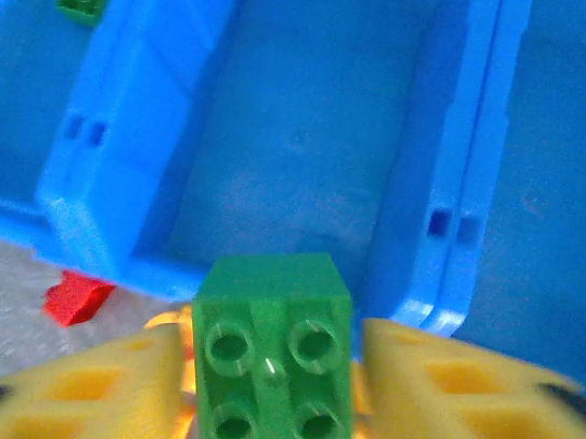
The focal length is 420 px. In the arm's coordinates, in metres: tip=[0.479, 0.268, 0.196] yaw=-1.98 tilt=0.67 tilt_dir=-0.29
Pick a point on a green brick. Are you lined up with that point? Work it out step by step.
Green brick: at (270, 313)
Where the gripper would land if it went straight down: (273, 341)
Error right in the image ≈ 0.002 m
Error up in the image ≈ 0.007 m
Image right, in the arm's axes = (cos(yaw), sin(yaw)) = (cos(-1.98), sin(-1.98)) = (-0.398, -0.917)
Image up, in the arm's axes = (-sin(yaw), cos(yaw)) = (0.917, -0.398)
Move = error right × image right + error up × image up = 0.002 × (-0.398, -0.917) + 0.007 × (0.917, -0.398) = (0.006, -0.005) m
Target = tip + move = (0.479, 0.268) + (0.006, -0.005) = (0.485, 0.263) m
Length of the move = √(0.006² + (-0.005)²) = 0.008 m
Lined up (within 0.02 m)? 0.008 < 0.02, so yes
